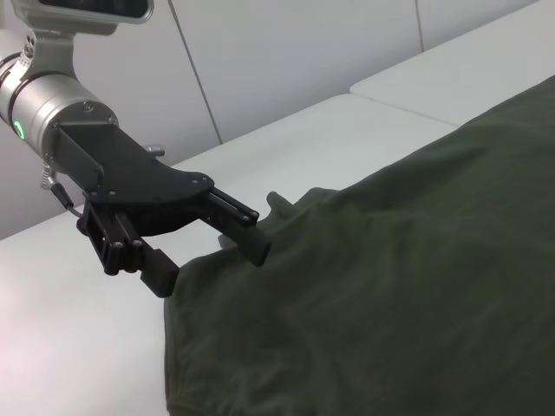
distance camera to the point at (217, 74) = 0.76 m
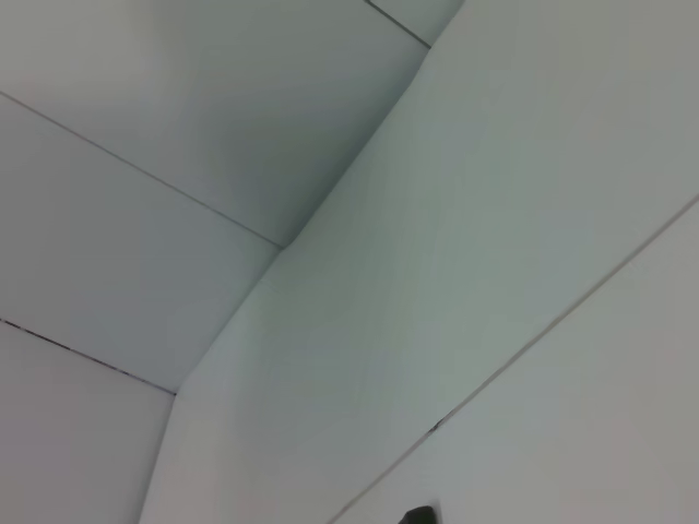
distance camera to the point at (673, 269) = 0.34 m
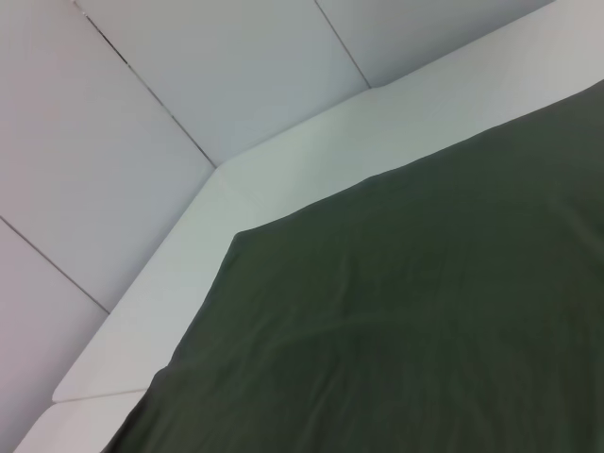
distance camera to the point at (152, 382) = 0.66 m
